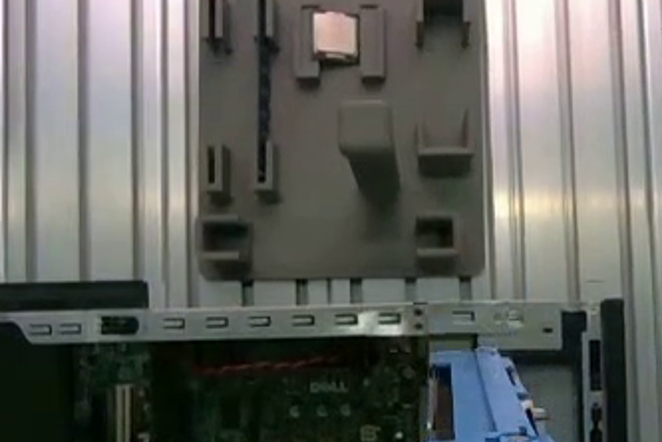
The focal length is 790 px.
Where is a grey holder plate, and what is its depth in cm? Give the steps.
Location: (350, 86)
Endpoints: (202, 131), (484, 127)
Span in pixels = sqrt((484 - 202)**2 + (131 - 127)**2) = 282 px
Real span ~ 20.7 cm
Distance = focal length * real span / span in pixels = 790 * 20.7 / 282 = 58.0 cm
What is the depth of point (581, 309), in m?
0.409
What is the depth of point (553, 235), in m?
0.584
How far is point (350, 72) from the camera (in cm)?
57.6
